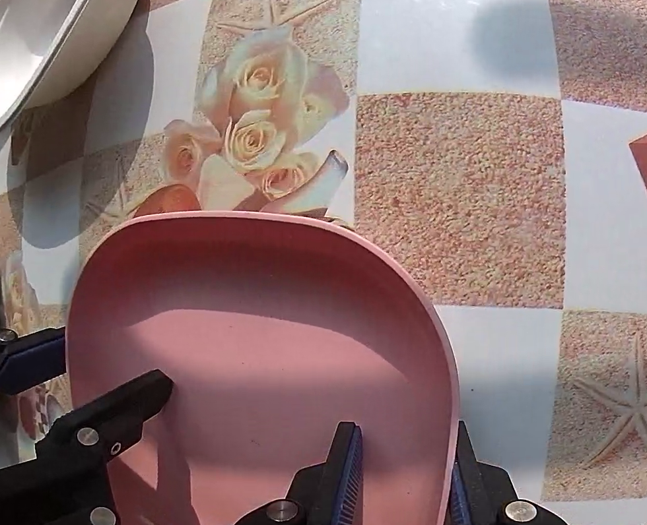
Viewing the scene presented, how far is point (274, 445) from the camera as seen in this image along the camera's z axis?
116 millimetres

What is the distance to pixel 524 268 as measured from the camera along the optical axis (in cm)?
10.8

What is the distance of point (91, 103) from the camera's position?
0.17m

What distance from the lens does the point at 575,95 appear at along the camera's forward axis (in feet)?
0.34

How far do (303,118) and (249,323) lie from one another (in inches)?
2.66

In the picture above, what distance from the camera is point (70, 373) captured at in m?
0.13

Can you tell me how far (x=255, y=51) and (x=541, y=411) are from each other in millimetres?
158

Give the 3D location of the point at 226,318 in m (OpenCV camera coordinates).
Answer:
(-0.030, 0.017, 0.124)

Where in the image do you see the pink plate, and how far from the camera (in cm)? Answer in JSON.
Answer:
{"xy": [263, 380], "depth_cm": 11.9}

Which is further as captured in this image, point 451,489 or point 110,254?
point 110,254

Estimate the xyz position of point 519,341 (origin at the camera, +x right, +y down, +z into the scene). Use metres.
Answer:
(0.057, 0.022, 0.108)

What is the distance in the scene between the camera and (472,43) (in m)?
0.11

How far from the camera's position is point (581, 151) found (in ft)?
0.34

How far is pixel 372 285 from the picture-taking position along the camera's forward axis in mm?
108

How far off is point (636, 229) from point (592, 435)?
0.07 meters

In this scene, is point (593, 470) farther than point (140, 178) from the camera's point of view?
No

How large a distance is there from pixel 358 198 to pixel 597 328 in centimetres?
8.3

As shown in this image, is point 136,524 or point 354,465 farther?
point 136,524
